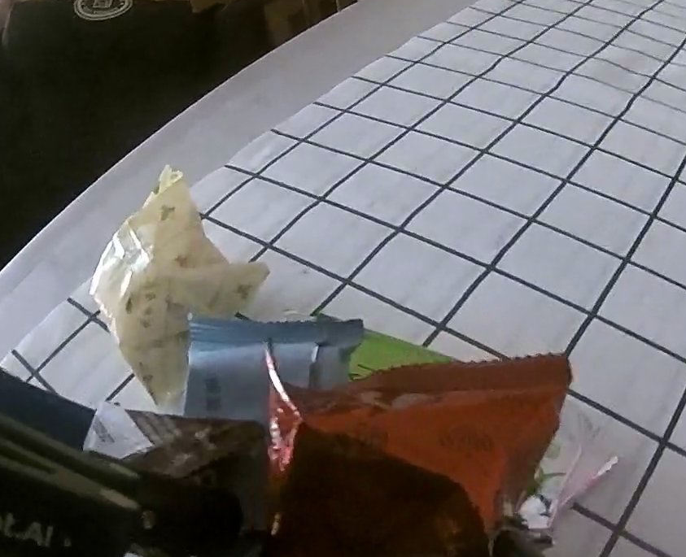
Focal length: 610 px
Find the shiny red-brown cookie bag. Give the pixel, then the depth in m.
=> (x=398, y=500), 0.11 meters
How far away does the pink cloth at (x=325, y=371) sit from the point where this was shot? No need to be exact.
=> The camera can't see the pink cloth from here.
